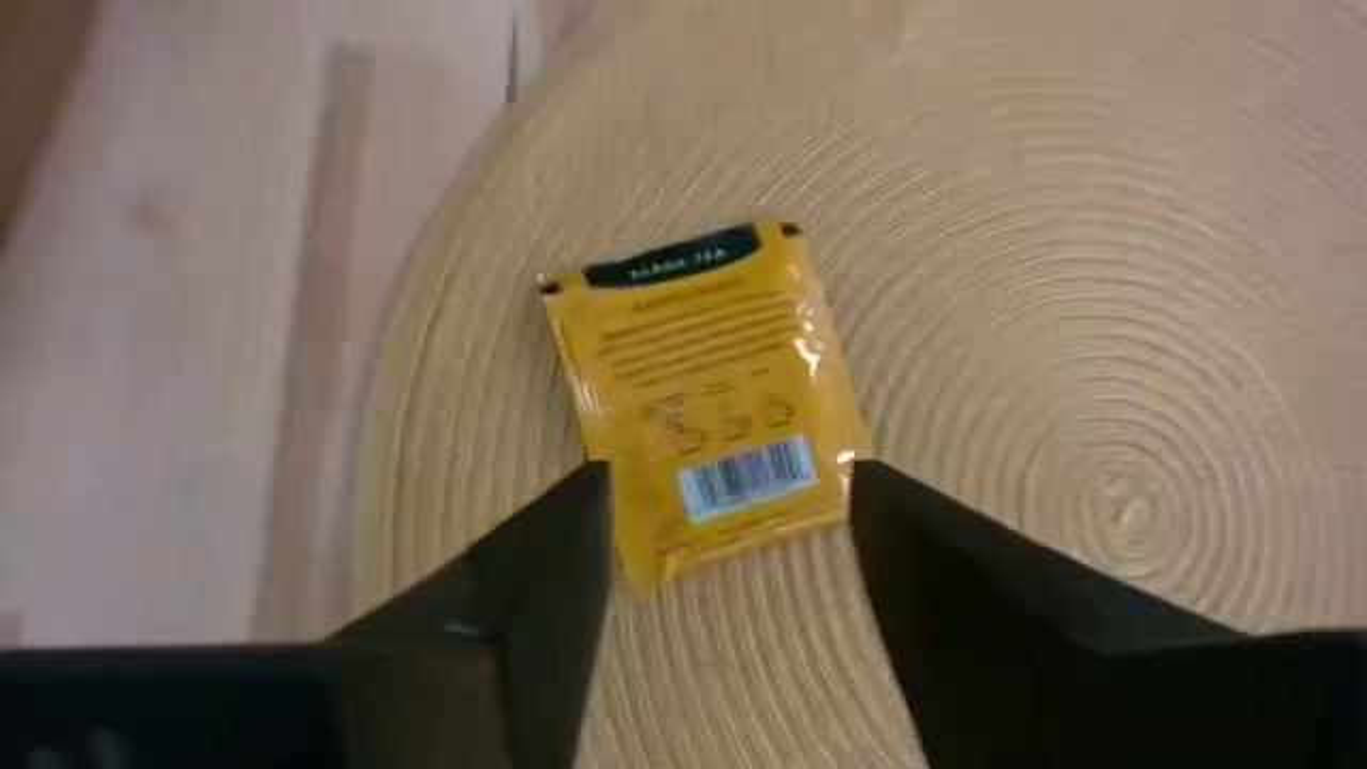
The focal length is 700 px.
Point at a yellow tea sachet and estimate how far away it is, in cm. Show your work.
Location: (701, 396)
Edge pixels: (669, 244), (756, 548)
Size in pixels = √((756 − 669)² + (548 − 244)²) = 316 px
Physical size ≈ 7.4 cm
Distance from the camera = focal length × physical size ÷ size in pixels = 700 × 7.4 ÷ 316 = 16.4 cm
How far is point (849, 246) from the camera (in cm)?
18.1
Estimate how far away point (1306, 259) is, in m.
0.201
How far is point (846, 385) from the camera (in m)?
0.171
